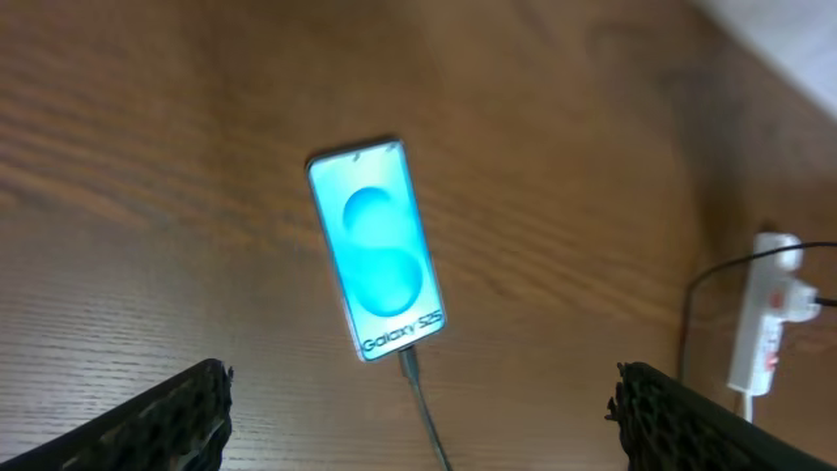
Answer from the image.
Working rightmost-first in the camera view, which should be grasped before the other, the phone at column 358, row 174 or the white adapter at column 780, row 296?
the white adapter
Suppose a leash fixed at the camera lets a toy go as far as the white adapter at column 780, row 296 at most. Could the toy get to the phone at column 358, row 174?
yes
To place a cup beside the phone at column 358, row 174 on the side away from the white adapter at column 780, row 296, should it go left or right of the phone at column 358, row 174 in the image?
left
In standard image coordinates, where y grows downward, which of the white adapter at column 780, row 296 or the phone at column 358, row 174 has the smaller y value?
the phone
